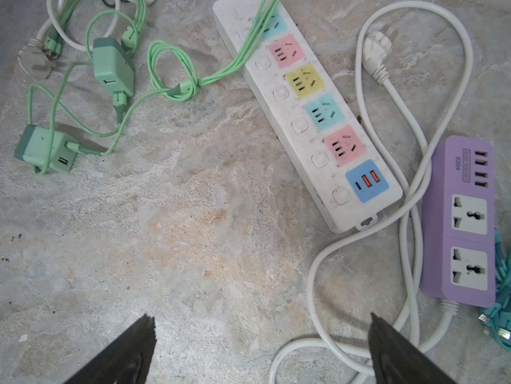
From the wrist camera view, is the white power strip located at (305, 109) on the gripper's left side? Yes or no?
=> no
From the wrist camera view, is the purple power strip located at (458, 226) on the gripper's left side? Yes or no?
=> no
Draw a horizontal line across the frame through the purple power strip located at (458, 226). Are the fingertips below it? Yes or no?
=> yes
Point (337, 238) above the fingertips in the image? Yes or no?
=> yes
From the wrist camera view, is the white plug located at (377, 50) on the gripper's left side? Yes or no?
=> no
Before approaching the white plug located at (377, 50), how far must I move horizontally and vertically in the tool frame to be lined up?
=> right by 14.6 cm, up by 12.8 cm
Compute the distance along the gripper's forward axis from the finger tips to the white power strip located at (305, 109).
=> 19.8 cm
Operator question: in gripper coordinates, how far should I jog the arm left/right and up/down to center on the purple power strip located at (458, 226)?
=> right by 20.3 cm, down by 2.6 cm
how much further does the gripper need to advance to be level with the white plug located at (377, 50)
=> 24.8 cm
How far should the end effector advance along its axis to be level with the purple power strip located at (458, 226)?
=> 12.1 cm
